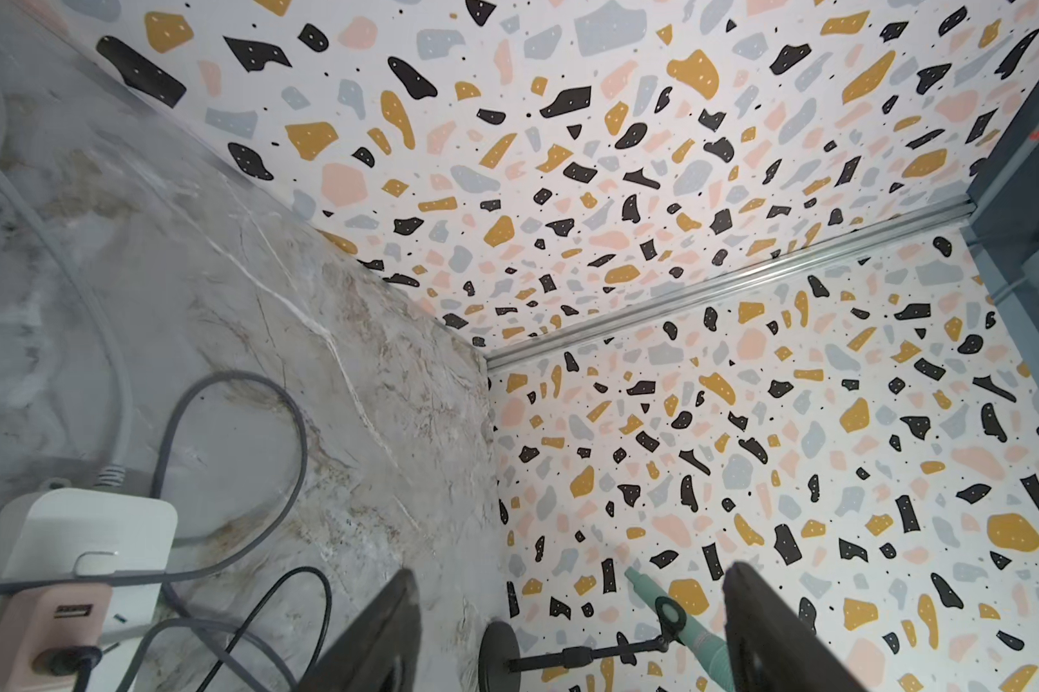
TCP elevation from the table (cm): 34.0
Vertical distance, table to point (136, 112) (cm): 0.0
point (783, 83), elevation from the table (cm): 58.4
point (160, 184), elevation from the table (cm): 0.0
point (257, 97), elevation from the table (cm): 7.8
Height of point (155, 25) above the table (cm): 6.8
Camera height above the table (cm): 37.5
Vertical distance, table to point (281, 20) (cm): 14.9
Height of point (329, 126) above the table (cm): 10.7
